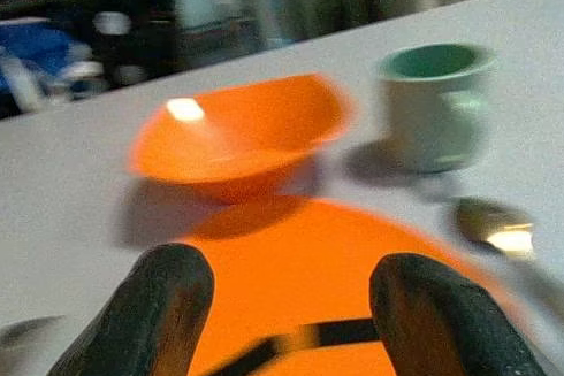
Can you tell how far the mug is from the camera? 32.9 centimetres
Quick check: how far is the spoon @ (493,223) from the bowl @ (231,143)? 25.0 centimetres
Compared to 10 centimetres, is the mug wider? no
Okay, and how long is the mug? 10.3 centimetres
